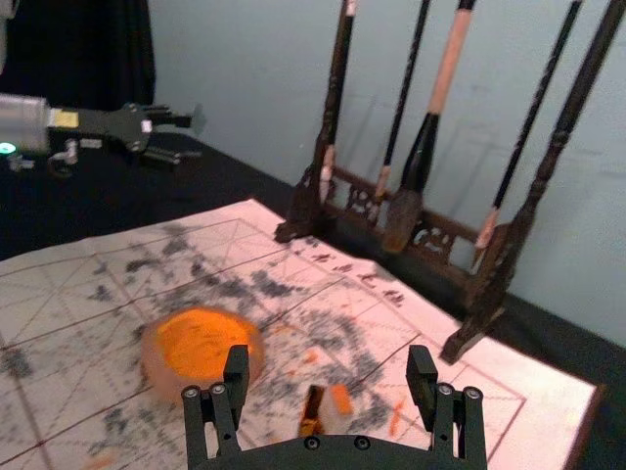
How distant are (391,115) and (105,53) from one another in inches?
28.45

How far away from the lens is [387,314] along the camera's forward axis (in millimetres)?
386

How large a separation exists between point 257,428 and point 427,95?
0.42 meters

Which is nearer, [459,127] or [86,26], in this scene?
[459,127]

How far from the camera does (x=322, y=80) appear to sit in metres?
0.60

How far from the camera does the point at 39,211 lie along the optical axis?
484mm

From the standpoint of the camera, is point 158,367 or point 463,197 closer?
point 158,367

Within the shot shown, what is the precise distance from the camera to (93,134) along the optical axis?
1.276 feet

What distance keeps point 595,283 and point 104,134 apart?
533 millimetres

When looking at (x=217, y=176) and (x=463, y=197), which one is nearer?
(x=463, y=197)

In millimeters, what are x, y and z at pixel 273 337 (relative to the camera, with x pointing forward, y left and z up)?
(343, 33, -91)

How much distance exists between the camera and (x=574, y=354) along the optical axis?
1.220 ft

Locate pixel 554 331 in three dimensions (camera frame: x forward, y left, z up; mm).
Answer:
(401, -256, -101)

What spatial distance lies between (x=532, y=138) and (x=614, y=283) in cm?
17.1

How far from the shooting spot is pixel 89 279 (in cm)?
38.1

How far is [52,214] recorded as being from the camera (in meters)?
0.48

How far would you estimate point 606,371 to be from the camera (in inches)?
14.00
